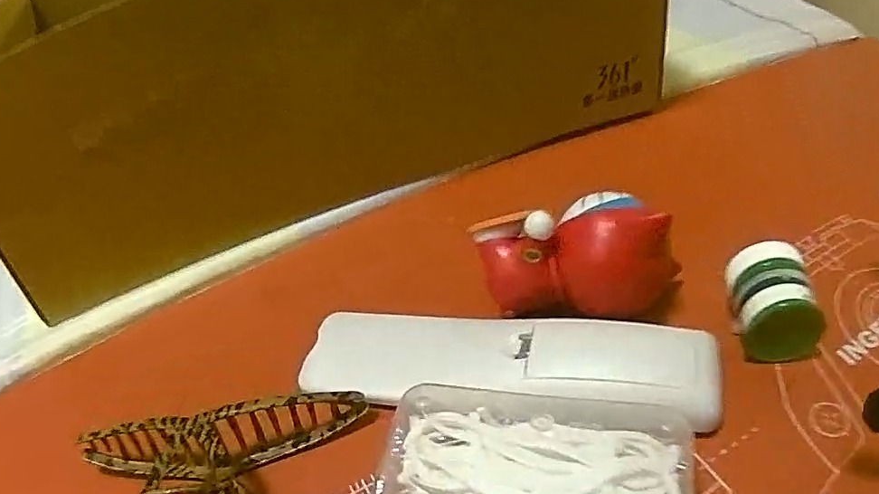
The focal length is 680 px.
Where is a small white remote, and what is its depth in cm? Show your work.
Location: (378, 356)
Endpoints: (315, 346), (721, 382)
Apparent size = sqrt((721 - 315)^2 + (382 - 346)^2) = 408 px
Physical size ≈ 14.1 cm
Distance = focal length * physical size / apparent size = 680 * 14.1 / 408 = 23.5 cm
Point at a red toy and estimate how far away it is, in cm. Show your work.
Location: (604, 261)
Endpoints: (487, 287), (669, 242)
Apparent size = sqrt((669 - 487)^2 + (287 - 242)^2) = 187 px
Physical size ≈ 6.5 cm
Distance = focal length * physical size / apparent size = 680 * 6.5 / 187 = 23.6 cm
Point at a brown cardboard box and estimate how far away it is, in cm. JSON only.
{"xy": [227, 70], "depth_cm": 22.4}
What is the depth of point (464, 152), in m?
0.311
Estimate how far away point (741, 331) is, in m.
0.229
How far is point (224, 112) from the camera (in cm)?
23.7
